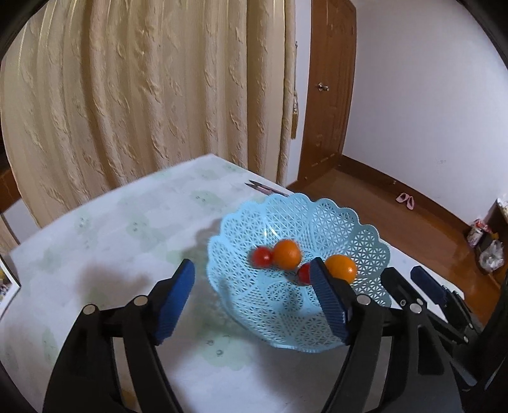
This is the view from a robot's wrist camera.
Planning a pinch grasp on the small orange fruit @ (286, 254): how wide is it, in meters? 0.035m
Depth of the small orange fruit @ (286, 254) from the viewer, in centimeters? 22.0cm
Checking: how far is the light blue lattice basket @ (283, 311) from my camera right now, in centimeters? 19.4cm
